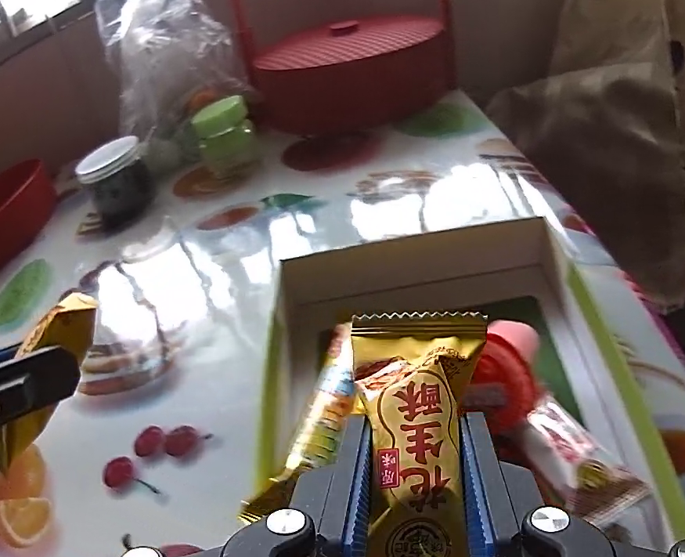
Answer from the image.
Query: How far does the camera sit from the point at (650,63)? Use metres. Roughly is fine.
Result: 0.48 metres.
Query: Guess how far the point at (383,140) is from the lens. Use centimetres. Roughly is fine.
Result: 43 centimetres.
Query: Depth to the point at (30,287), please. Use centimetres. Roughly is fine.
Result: 39 centimetres.
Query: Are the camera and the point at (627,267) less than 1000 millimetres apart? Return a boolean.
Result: True
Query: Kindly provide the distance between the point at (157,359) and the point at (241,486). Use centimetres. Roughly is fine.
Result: 11 centimetres.
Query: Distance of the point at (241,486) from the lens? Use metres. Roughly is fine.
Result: 0.20 metres.
